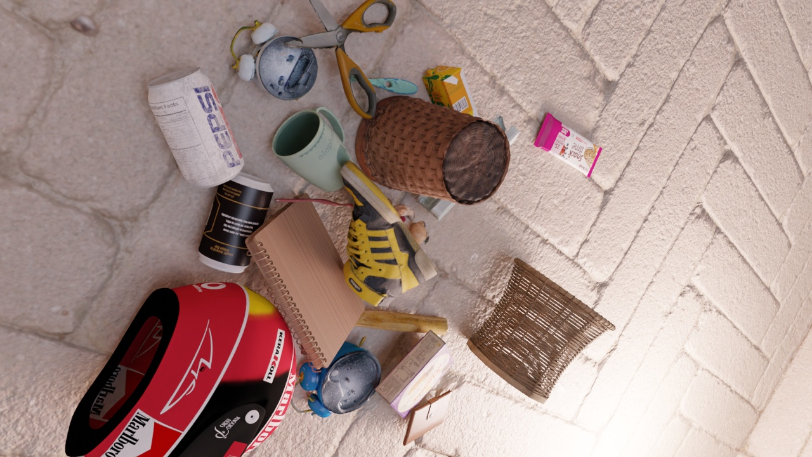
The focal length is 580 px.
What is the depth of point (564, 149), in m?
1.164
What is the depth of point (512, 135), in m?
0.947
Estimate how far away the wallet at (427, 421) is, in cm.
114.9
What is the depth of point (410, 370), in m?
1.042
